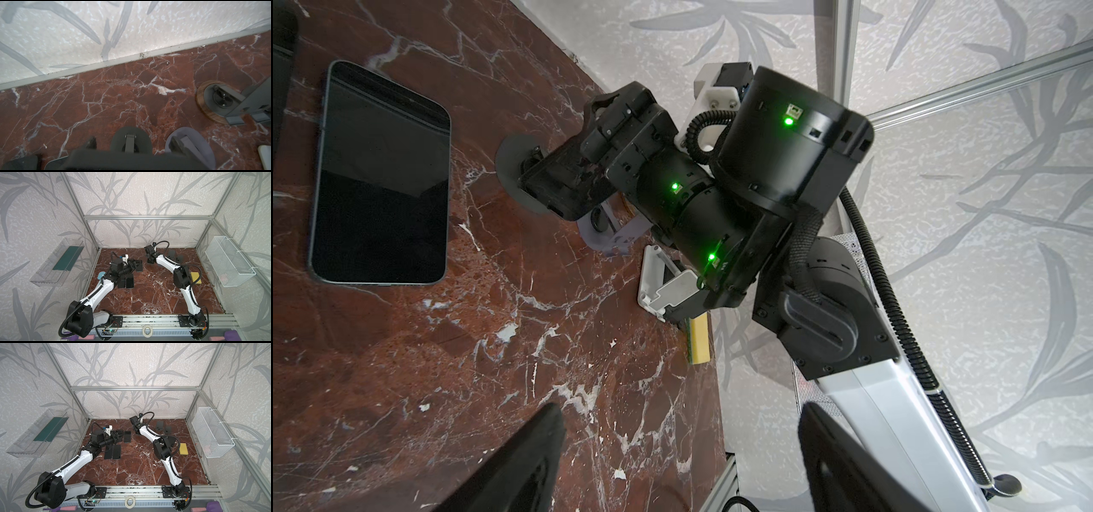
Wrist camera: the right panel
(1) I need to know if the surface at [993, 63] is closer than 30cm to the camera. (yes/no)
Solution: No
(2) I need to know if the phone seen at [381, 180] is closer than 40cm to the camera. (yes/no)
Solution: Yes
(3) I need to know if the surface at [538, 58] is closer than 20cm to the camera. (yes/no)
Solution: No
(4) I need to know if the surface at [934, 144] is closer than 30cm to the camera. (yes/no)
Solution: No
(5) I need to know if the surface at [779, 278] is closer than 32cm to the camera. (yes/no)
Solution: Yes
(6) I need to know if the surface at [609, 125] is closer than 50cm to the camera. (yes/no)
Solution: Yes
